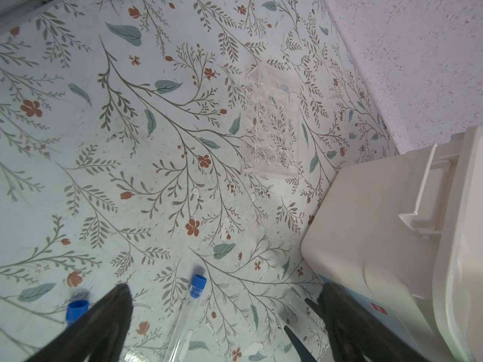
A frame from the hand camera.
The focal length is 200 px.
- Where is the blue lid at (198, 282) located with respect to the camera? Answer as x, y, z in metres, with axes x forward, y right, z up.
= (0.226, -0.034, -0.107)
